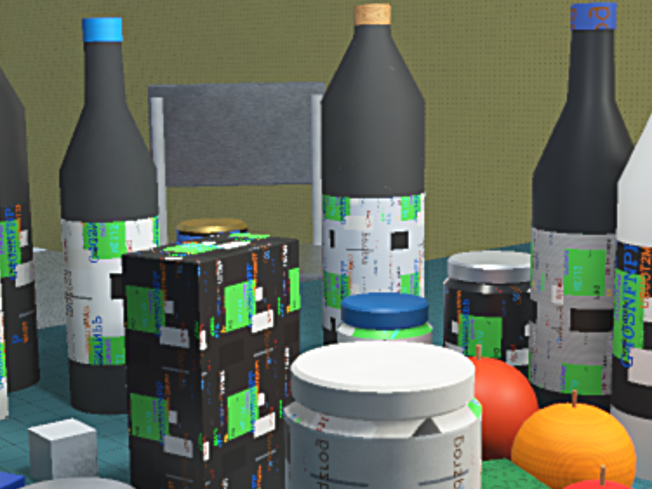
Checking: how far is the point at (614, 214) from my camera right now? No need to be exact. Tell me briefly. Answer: About 78 cm from the camera.
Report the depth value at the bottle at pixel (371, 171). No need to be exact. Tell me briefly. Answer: Somewhere near 95 cm.
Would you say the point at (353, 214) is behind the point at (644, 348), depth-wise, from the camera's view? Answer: yes
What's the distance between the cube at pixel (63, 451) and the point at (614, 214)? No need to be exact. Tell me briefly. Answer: Around 39 cm.
